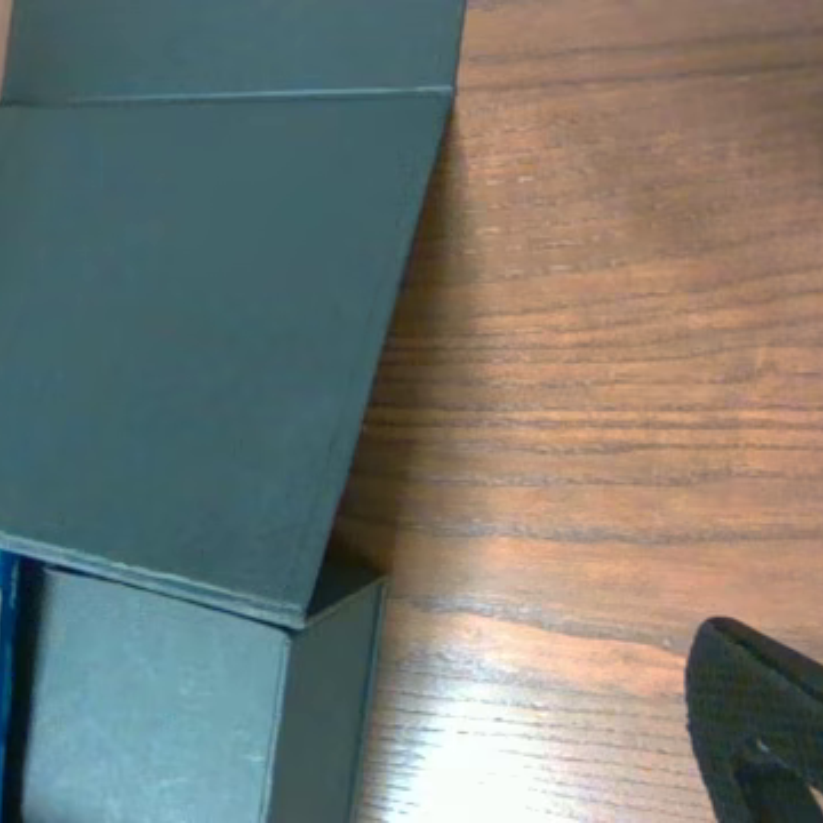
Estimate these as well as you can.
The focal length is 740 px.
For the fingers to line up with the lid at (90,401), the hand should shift seventy millimetres left.
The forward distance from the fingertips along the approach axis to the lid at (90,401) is one hundred thirty-five millimetres.
